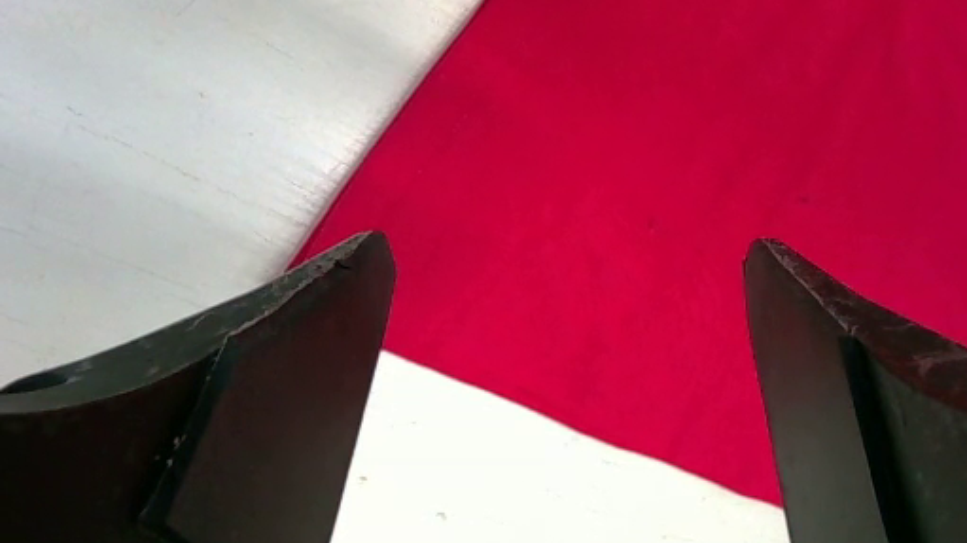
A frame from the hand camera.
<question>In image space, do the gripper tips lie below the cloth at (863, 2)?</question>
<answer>Yes.</answer>
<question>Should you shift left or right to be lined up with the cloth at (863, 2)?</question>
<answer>Right.</answer>
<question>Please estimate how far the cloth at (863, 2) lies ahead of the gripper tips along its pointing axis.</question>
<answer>13.2 centimeters.</answer>
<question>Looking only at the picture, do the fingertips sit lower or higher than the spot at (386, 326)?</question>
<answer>Higher.</answer>
